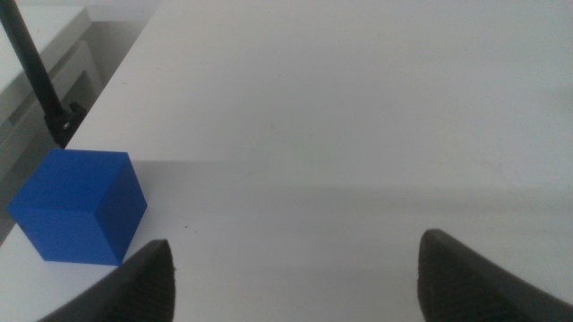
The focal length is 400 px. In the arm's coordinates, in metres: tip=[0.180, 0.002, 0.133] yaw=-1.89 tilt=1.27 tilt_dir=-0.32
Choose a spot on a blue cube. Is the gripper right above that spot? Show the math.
Blue cube: at (79, 207)
Going straight down, the gripper lands: below the image
Gap right in the image ≈ -0.112 m
Gap up in the image ≈ 0.078 m
Image right, in the arm's axes = (cos(yaw), sin(yaw)) = (cos(-1.89), sin(-1.89)) = (-0.314, -0.949)
Image up, in the arm's axes = (-sin(yaw), cos(yaw)) = (0.949, -0.314)
Move = gap right * image right + gap up * image up = -0.112 * (-0.314, -0.949) + 0.078 * (0.949, -0.314) = (0.109, 0.082) m
New position = tip + move = (0.180, 0.002) + (0.109, 0.082) = (0.289, 0.084) m
Length of the move = sqrt(0.109^2 + 0.082^2) = 0.136 m
Lined up (within 0.02 m)? 0.136 >= 0.02, so no
